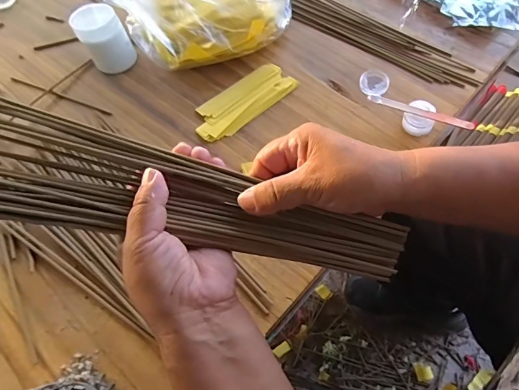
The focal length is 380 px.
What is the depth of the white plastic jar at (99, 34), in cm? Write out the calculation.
Opposite edges: (84, 5), (124, 72)
True span ~ 10.2 cm
Apparent span = sqrt((124 - 84)**2 + (72 - 5)**2) = 78 px
Depth = focal length * true span / apparent span = 380 * 10.2 / 78 = 49.7 cm
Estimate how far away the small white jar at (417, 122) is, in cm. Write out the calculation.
Opposite edges: (418, 99), (418, 137)
True span ~ 4.5 cm
Apparent span = 137 - 99 = 38 px
Depth = focal length * true span / apparent span = 380 * 4.5 / 38 = 45.0 cm
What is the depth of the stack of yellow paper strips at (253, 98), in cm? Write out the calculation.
Opposite edges: (199, 137), (289, 76)
True span ~ 13.9 cm
Apparent span = sqrt((289 - 199)**2 + (137 - 76)**2) = 109 px
Depth = focal length * true span / apparent span = 380 * 13.9 / 109 = 48.5 cm
